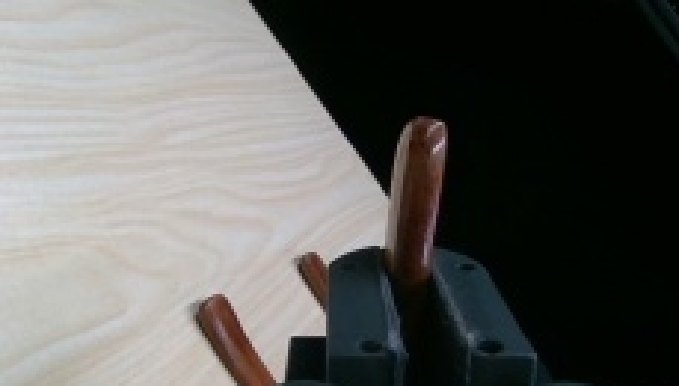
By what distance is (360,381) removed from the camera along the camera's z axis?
0.076 metres

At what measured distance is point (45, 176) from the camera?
219 millimetres

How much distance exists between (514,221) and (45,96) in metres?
1.092

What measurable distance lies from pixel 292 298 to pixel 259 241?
32 millimetres

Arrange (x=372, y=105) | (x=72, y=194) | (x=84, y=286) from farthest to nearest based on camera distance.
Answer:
1. (x=372, y=105)
2. (x=72, y=194)
3. (x=84, y=286)

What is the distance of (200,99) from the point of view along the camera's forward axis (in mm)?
356

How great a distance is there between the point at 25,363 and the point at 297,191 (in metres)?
0.230

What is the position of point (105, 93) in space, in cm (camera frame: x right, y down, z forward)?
(-10.0, -4.2, 28.2)

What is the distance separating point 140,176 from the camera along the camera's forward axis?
263 millimetres

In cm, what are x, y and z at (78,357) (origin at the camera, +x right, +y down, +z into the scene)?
(-7.5, 4.7, 18.0)

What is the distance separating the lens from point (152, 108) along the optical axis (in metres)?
0.308

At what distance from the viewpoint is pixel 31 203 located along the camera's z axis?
0.205 m

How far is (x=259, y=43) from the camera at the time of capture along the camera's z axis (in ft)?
1.645

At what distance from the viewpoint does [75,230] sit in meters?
0.213

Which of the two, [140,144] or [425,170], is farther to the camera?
[140,144]

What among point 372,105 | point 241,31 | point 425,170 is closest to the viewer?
point 425,170

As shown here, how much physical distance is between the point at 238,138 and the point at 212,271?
121 millimetres

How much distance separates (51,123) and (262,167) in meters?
0.140

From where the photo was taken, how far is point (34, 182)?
21.3cm

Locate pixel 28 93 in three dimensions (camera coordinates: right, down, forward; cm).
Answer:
(-11.4, -3.6, 24.0)

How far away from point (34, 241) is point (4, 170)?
0.088 ft

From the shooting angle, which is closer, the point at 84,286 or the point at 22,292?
the point at 22,292

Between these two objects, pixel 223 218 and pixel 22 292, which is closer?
pixel 22 292
